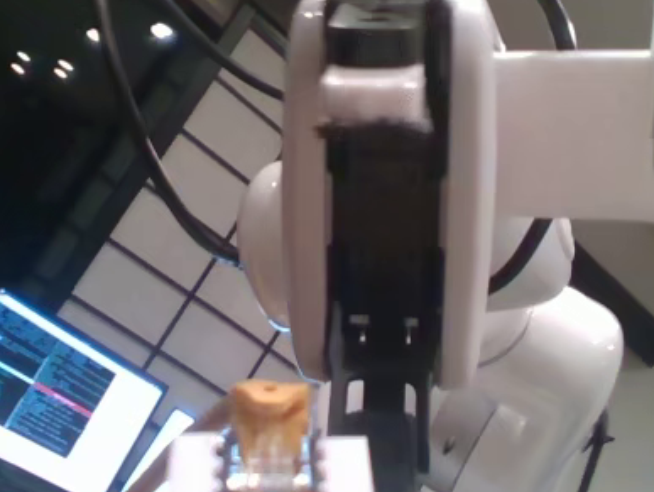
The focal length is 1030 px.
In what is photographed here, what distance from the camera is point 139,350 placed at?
2.053m

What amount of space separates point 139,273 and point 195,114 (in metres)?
0.542

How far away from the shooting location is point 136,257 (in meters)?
2.047

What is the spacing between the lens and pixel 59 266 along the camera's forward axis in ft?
6.715

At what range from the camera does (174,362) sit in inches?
81.89

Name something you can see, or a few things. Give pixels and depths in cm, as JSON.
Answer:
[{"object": "yellow plug boot", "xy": [269, 425], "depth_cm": 12.7}]

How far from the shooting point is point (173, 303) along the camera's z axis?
207.8cm

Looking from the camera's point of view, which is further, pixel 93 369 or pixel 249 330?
pixel 249 330

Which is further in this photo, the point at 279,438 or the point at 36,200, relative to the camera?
the point at 36,200

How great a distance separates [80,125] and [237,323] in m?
0.598

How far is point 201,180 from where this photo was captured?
2.449 meters

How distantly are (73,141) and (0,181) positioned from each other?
0.182 metres

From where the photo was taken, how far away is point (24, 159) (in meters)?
2.281

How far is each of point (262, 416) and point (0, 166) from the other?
227.9 cm

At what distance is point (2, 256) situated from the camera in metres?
2.191

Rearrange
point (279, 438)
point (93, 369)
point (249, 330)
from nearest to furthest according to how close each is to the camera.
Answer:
point (279, 438), point (93, 369), point (249, 330)

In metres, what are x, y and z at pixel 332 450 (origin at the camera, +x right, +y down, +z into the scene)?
(0.001, 0.025, 0.128)

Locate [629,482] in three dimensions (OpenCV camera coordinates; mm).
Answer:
(810, 634, 2827)
